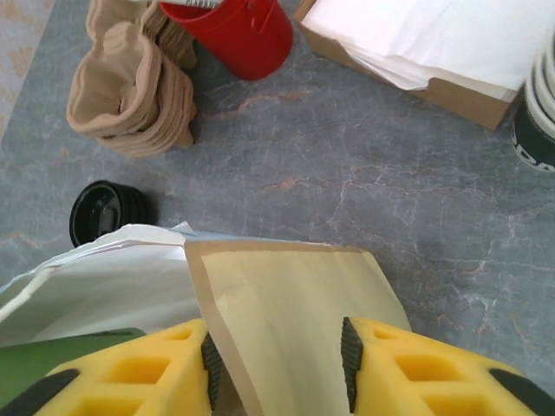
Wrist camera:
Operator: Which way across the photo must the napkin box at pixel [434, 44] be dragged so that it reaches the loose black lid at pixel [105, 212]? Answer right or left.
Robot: left
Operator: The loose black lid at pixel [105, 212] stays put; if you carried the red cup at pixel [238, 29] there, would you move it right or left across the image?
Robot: left
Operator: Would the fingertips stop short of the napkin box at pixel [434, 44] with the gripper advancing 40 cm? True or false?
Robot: false
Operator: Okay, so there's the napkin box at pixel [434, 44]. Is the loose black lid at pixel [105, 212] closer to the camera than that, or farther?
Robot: farther
